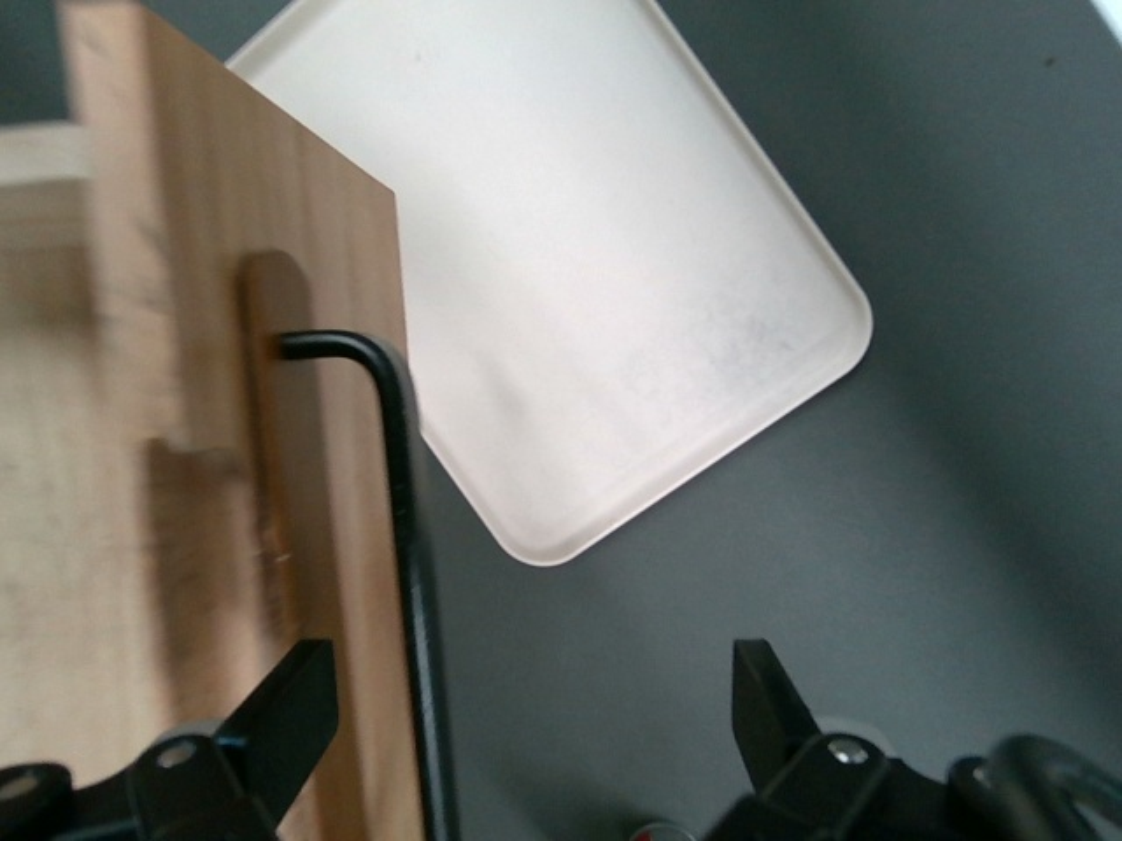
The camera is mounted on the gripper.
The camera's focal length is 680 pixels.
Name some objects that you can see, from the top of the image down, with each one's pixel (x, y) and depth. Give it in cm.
white plastic tray: [612, 288]; 42.4 cm
wooden drawer: [142, 594]; 12.7 cm

